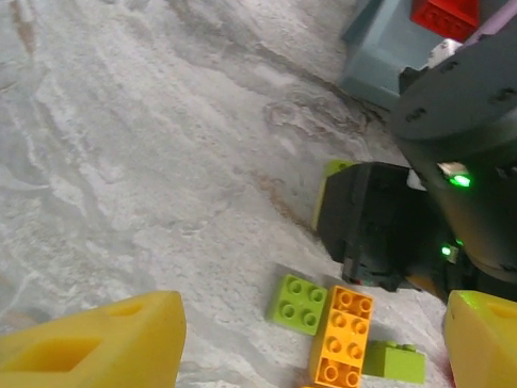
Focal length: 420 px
Prompt: Tapping the red lego located at [445, 1] on its right side as the camera sees it: will that move the red lego located at [445, 1] away from the green lego located at [297, 303]?
Response: no

Prompt: Suppose the gripper picks items starting from the bottom of the frame and working up. Which of the green lego located at [297, 303] or the red lego located at [445, 1] does it pick first?
Response: the green lego

Prompt: Along the camera's left-right direction, which way would the red lego located at [445, 1] have to move to get closer to the green lego located at [297, 303]: right or left?
Response: left

Prompt: For an observer way out past the red lego located at [445, 1] and the green lego located at [297, 303], facing the camera, which would be the background object, the green lego located at [297, 303] or the red lego located at [445, 1]?
Response: the green lego

Prompt: Would `dist(the green lego located at [297, 303]) > dist(the red lego located at [445, 1])` evaluate to true, with dist measured from the camera?
Response: no

